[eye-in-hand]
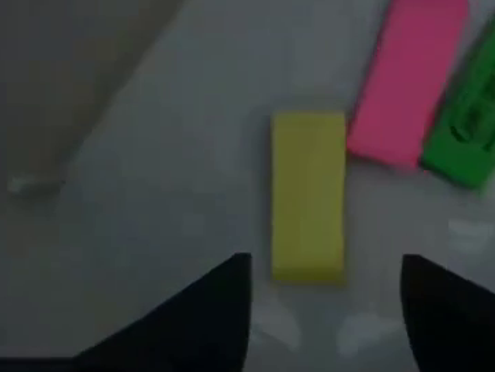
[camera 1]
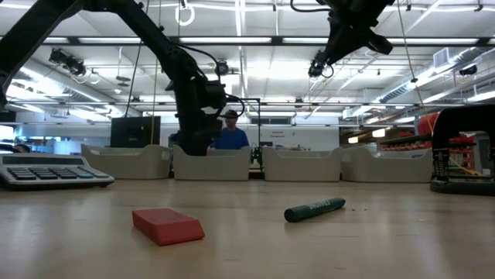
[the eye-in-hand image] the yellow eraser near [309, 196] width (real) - 2.0 cm
